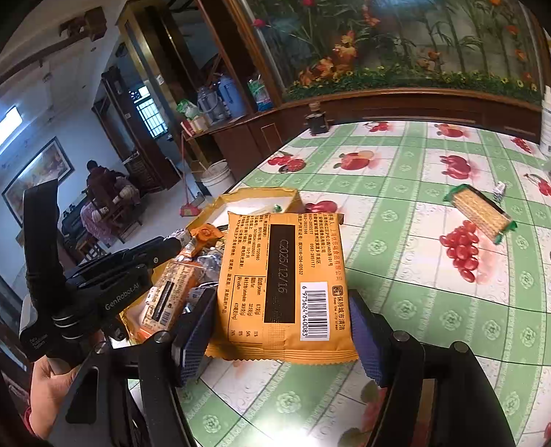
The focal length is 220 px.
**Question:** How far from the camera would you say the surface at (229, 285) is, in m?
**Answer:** Approx. 0.110 metres.

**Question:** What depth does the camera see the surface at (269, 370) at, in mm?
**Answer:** Approx. 180 millimetres.

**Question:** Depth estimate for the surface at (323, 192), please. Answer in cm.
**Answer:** Approx. 37.2 centimetres.

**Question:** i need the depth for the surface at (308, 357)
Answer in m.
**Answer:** Approx. 0.088 metres.

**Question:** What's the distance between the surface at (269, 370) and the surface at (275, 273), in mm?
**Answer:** Approx. 132 millimetres.

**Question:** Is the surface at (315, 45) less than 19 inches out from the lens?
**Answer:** No.

